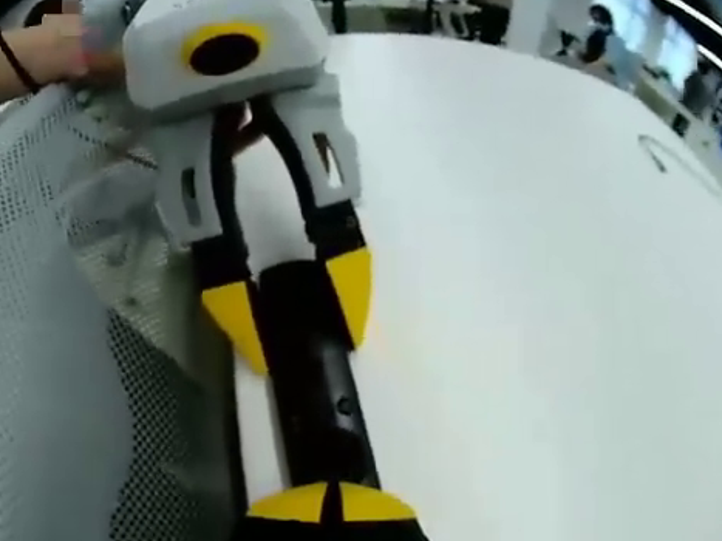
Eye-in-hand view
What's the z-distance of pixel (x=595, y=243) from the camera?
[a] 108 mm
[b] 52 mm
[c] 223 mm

[c] 223 mm

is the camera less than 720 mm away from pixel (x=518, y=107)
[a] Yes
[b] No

[a] Yes

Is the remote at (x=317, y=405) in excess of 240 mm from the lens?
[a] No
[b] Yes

[a] No

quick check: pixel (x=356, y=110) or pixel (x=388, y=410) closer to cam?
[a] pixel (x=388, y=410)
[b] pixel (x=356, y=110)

[a] pixel (x=388, y=410)

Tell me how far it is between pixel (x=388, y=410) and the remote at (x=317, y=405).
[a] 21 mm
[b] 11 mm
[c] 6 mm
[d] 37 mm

[d] 37 mm

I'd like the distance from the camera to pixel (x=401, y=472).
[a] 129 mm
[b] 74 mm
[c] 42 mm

[a] 129 mm

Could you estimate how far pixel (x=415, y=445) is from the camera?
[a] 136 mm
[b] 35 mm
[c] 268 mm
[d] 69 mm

[a] 136 mm

